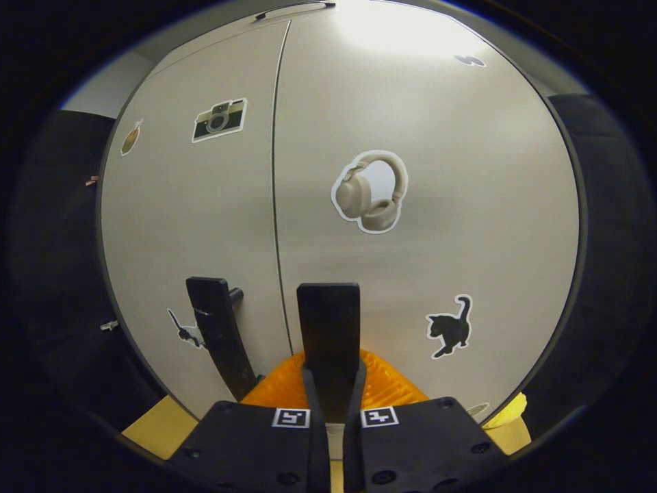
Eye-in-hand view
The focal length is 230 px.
Would point [279, 359] be farther from the viewpoint than point [221, 341]? Return a boolean.
Answer:
true
Would point [390, 104] be farther from the viewpoint than point [207, 252]? Return a boolean.
Answer:
false
the depth at point [268, 236]? Measure in centimetres.
Answer:
13.5 centimeters
